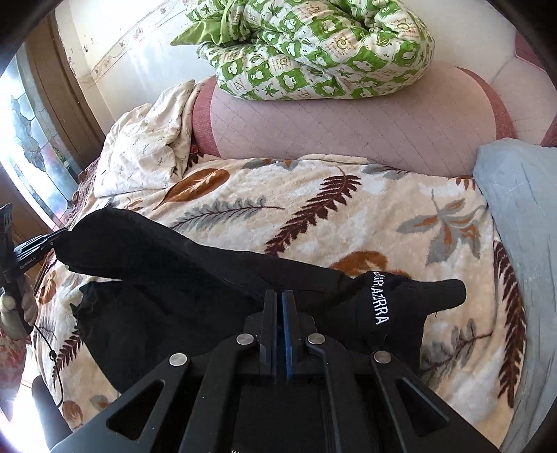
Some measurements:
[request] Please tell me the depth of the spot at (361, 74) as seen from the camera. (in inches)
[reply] 8.1
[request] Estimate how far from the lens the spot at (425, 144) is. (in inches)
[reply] 11.4
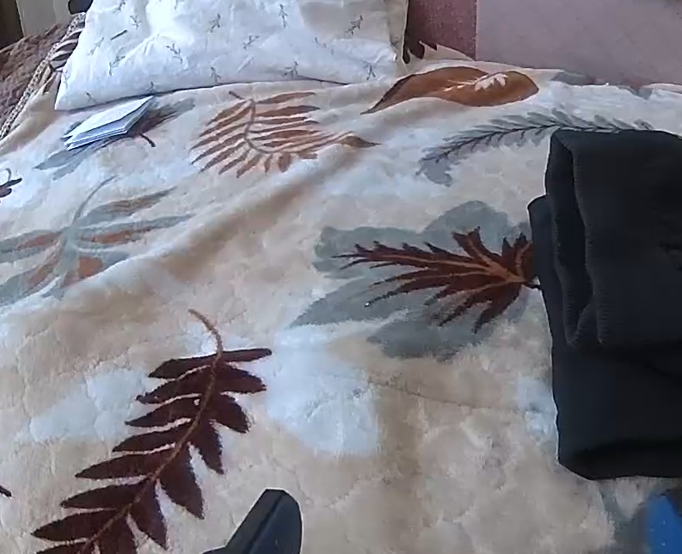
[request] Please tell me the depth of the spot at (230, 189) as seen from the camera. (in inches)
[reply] 14.1
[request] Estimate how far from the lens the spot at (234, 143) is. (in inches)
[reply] 16.4
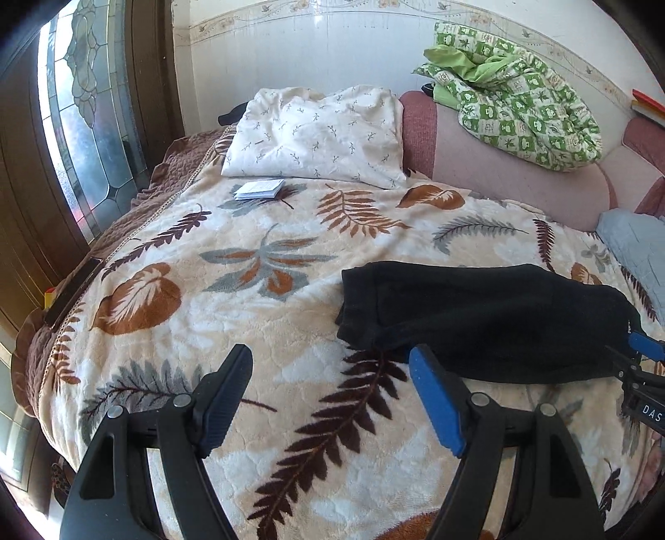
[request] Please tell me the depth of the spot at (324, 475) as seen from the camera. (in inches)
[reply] 5.8
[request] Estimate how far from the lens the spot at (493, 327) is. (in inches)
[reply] 8.3
